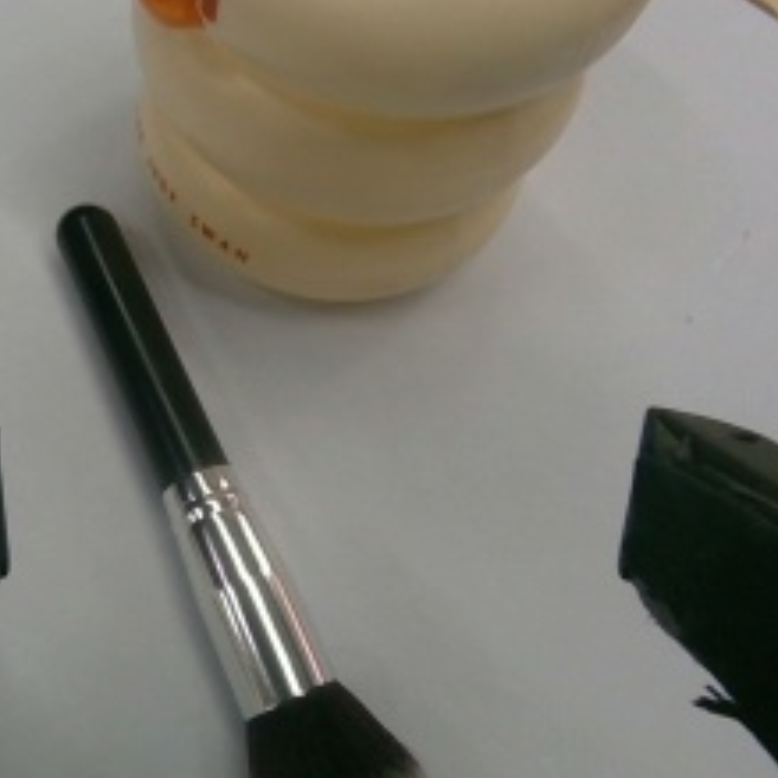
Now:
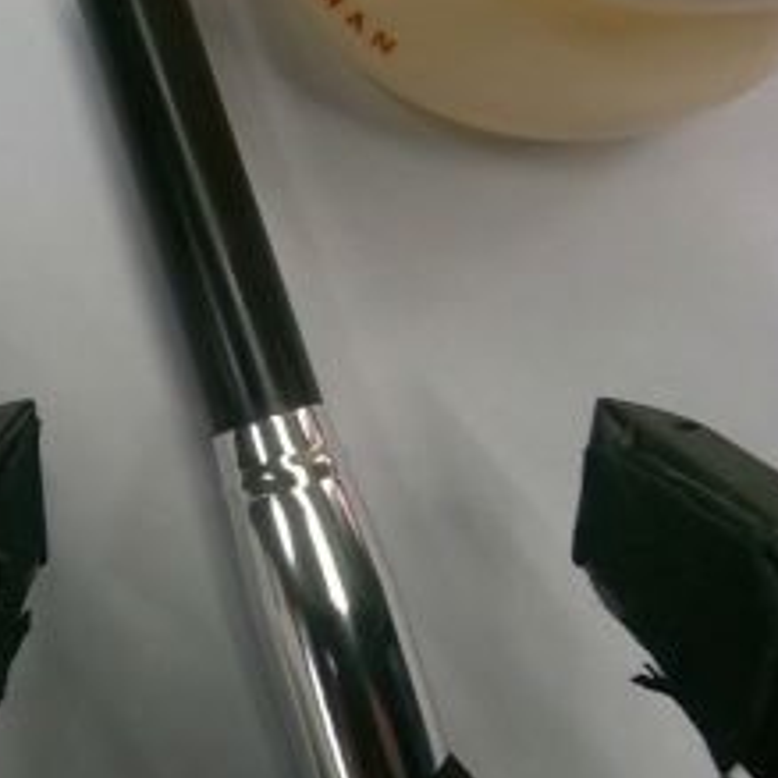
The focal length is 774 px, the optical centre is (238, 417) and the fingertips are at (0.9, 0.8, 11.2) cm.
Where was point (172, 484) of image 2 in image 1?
[136, 541]
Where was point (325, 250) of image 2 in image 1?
[224, 377]
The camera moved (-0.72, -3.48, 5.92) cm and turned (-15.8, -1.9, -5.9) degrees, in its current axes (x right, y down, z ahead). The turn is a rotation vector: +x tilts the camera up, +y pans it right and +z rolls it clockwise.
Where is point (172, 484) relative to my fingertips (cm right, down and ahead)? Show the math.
In image 1: (136, 541)
Lens distortion: small
Corrected for the turn = (136, 541) rotated by (15.8, 1.9, 5.9) degrees = (161, 317)
Disparity in y = 317 - 484 = -167 px
Pixels from centre = 317 - 417 = -100 px
Depth = (focal length * move down - pixels from centre * move ahead) / disparity = (774 * (-3.48) - (-100) * 5.92) / (-167) = (-2693.52 - (-592)) / (-167) = -2101.52 / (-167) = 12.6 cm
Right of the camera = (x - centre x) * depth / focal length = (172 - 238) * 12.6 / 774 = -1.1 cm
Down from the camera = (y - centre y) * depth / focal length = (484 - 417) * 12.6 / 774 = 1.1 cm
From the fingertips = (right, down, depth) - fingertips = (-1.1, 1.1, 12.6) - (0.9, 0.8, 11.2) = (-2.0, 0.3, 1.4) cm
If I closed now, would that point be between the fingertips? maybe
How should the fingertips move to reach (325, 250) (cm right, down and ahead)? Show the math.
In image 1: (224, 377)
Lens distortion: small
Corrected for the turn = (224, 377) rotated by (15.8, 1.9, 5.9) degrees = (266, 155)
Disparity in y = 155 - 250 = -95 px
Pixels from centre = 155 - 417 = -262 px
Depth = (focal length * move down - pixels from centre * move ahead) / disparity = (774 * (-3.48) - (-262) * 5.92) / (-95) = (-2693.52 - (-1551.04)) / (-95) = -1142.48 / (-95) = 12.0 cm
Right of the camera = (x - centre x) * depth / focal length = (325 - 238) * 12.0 / 774 = 1.3 cm
Down from the camera = (y - centre y) * depth / focal length = (250 - 417) * 12.0 / 774 = -2.6 cm
From the fingertips = (right, down, depth) - fingertips = (1.3, -2.6, 12.0) - (0.9, 0.8, 11.2) = (0.4, -3.4, 0.8) cm
If I closed now, would that point be between the fingertips? no
